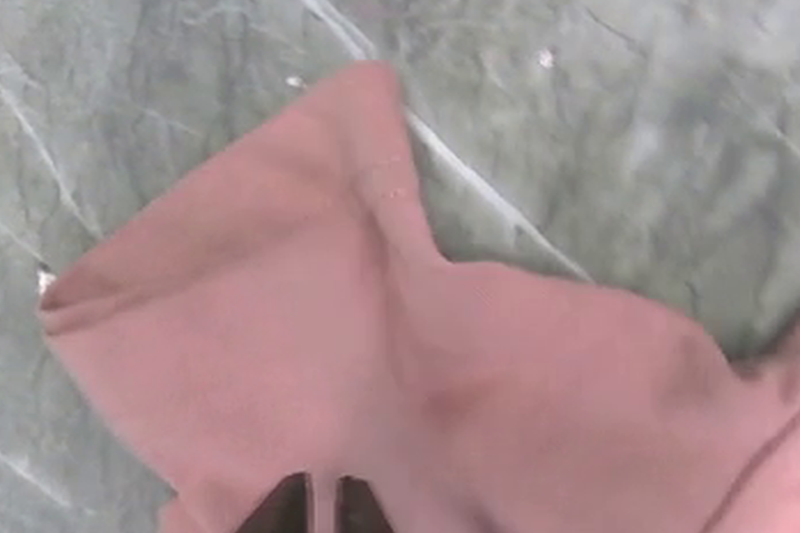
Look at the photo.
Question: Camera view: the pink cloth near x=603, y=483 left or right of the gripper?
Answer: right

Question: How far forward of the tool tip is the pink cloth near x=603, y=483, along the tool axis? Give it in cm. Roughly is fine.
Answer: 2

